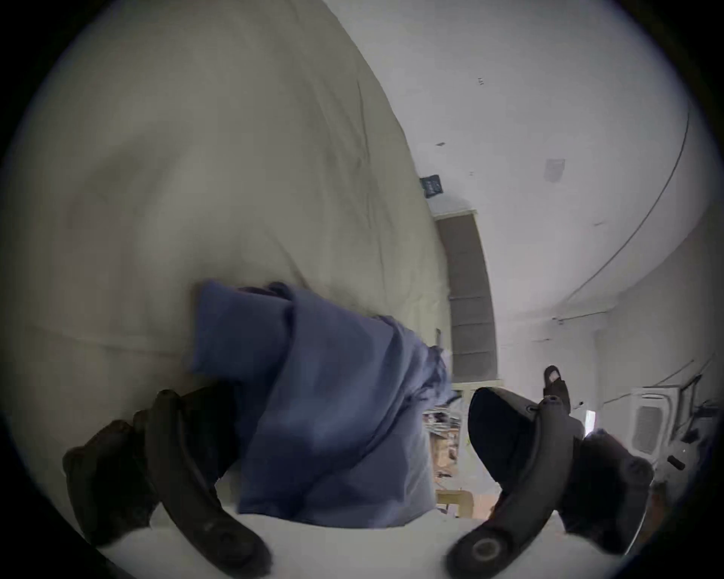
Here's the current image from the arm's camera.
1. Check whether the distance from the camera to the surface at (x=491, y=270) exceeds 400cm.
no
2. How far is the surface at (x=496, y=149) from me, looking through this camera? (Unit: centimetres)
90.8cm
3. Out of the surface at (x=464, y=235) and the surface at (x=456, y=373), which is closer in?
the surface at (x=456, y=373)
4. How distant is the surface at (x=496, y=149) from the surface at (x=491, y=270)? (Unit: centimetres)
168.5cm
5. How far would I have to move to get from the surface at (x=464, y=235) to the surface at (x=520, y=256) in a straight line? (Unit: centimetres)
123.3cm
